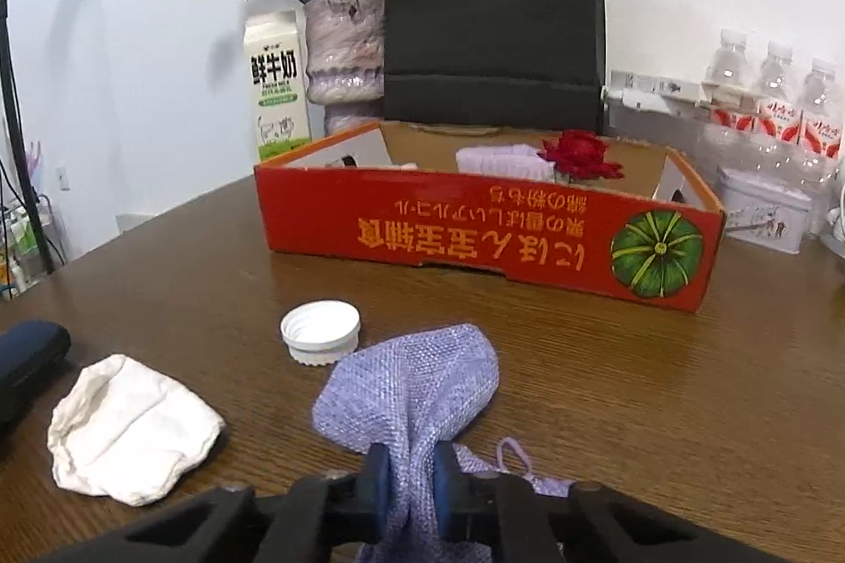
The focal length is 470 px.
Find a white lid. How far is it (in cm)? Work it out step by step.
Position in the image: (320, 331)
Opposite edges: (283, 341), (360, 324)
Apparent size = √((360 − 283)² + (341 − 324)²) = 79 px
Physical size ≈ 3.9 cm
Depth = focal length × physical size / apparent size = 470 × 3.9 / 79 = 23.2 cm
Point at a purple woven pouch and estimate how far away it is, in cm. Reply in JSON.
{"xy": [415, 375], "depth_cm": 16.5}
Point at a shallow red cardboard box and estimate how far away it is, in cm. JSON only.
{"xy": [472, 242], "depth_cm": 29.0}
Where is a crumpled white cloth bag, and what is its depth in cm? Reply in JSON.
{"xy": [127, 431], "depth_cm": 18.2}
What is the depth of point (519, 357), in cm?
23.0
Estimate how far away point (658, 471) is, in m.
0.16
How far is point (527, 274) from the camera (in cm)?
28.8
